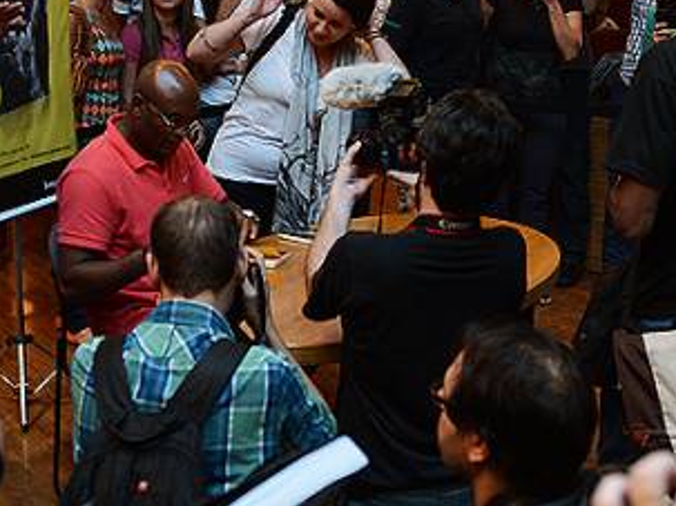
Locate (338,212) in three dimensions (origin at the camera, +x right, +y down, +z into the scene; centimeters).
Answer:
(0, -10, 393)

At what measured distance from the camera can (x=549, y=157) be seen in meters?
7.31

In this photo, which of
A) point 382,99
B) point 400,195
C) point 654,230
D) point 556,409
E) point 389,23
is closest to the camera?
point 556,409

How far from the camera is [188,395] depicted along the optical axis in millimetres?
2812

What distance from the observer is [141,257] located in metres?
4.17

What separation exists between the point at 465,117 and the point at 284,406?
0.95 m

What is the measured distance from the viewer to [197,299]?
3.12 metres

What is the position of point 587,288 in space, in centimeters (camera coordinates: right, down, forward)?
(122, 18, 754)

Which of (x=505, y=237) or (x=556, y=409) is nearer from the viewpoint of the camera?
(x=556, y=409)

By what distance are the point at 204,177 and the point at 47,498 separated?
47.5 inches

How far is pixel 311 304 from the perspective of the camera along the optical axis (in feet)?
11.7

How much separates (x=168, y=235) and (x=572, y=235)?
15.0 feet

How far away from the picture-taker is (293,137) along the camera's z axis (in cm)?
547

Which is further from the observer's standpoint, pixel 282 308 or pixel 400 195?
pixel 400 195

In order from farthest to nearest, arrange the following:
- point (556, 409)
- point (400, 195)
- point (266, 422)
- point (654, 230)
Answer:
point (400, 195) > point (654, 230) > point (266, 422) > point (556, 409)

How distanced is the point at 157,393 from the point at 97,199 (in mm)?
1418

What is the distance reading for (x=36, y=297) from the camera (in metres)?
7.21

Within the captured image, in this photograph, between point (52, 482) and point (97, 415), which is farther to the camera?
point (52, 482)

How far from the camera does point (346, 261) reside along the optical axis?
11.4ft

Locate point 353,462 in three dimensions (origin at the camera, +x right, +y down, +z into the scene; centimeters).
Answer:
(2, 21, 152)

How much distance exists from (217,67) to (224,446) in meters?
4.04

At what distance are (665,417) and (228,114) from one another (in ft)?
9.37

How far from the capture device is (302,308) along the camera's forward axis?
3.93m
